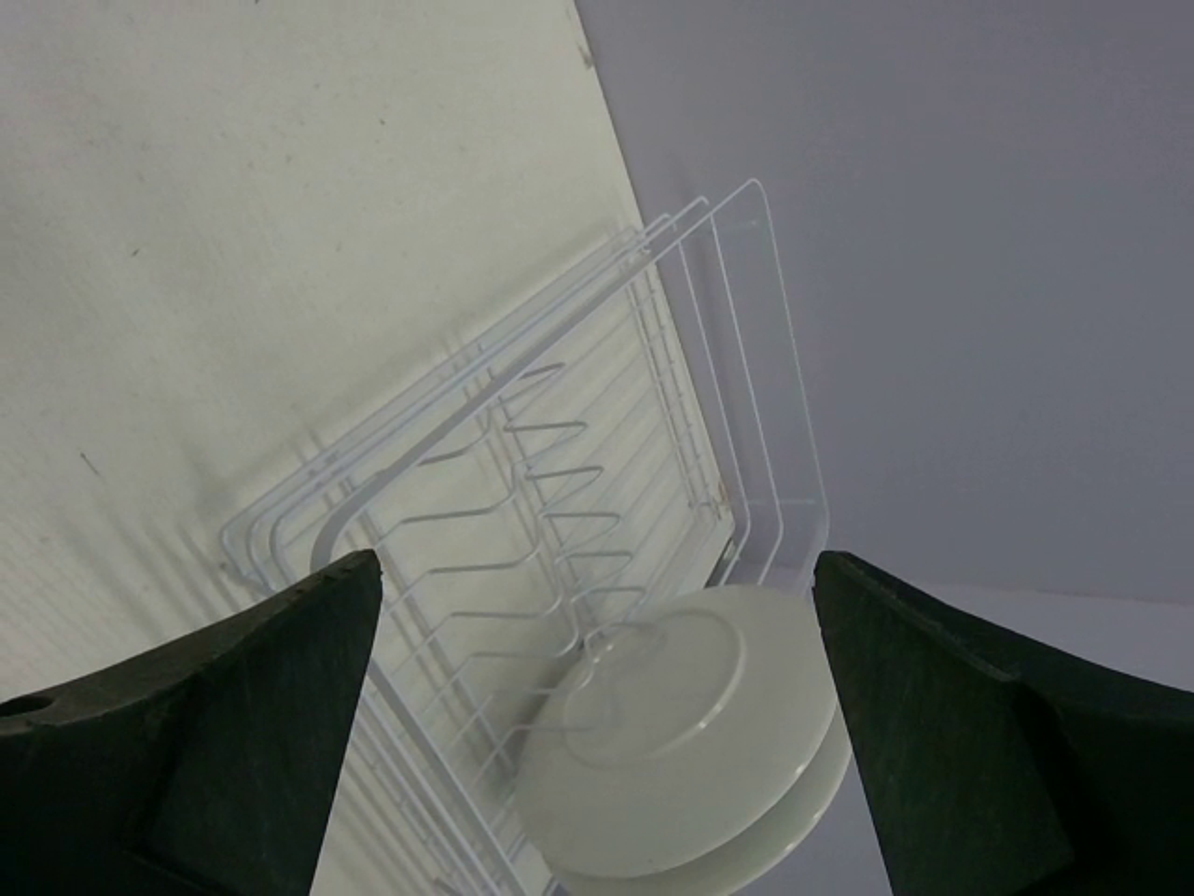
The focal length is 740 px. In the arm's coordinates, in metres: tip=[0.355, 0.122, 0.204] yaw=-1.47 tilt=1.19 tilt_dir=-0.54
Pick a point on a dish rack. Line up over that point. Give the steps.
Dish rack: pixel (579, 475)
Going straight down, the gripper lands at: (111, 522)
Error right in the picture ≈ 0.294 m
Error up in the picture ≈ 0.009 m
Picture right, in the arm's axes = (cos(yaw), sin(yaw)) = (cos(-1.47), sin(-1.47)) = (0.101, -0.995)
Picture up, in the arm's axes = (-sin(yaw), cos(yaw)) = (0.995, 0.101)
Move = error right × picture right + error up × picture up = 0.294 × (0.101, -0.995) + 0.009 × (0.995, 0.101) = (0.039, -0.292) m
New position = tip + move = (0.355, 0.122) + (0.039, -0.292) = (0.394, -0.170) m
Distance to move = √(0.039² + (-0.292)²) = 0.295 m
Lined up already (within 0.02 m)? 0.295 ≥ 0.02, so no
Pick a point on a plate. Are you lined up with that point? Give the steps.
Plate: pixel (685, 723)
Going straight down, the gripper lands at: (111, 522)
Error right in the picture ≈ 0.189 m
Error up in the picture ≈ -0.106 m
Picture right, in the arm's axes = (cos(yaw), sin(yaw)) = (cos(-1.47), sin(-1.47)) = (0.101, -0.995)
Picture up, in the arm's axes = (-sin(yaw), cos(yaw)) = (0.995, 0.101)
Move = error right × picture right + error up × picture up = 0.189 × (0.101, -0.995) + (-0.106) × (0.995, 0.101) = (-0.086, -0.199) m
New position = tip + move = (0.355, 0.122) + (-0.086, -0.199) = (0.269, -0.077) m
Distance to move = √((-0.086)² + (-0.199)²) = 0.217 m
Lined up (within 0.02 m)? 0.217 ≥ 0.02, so no
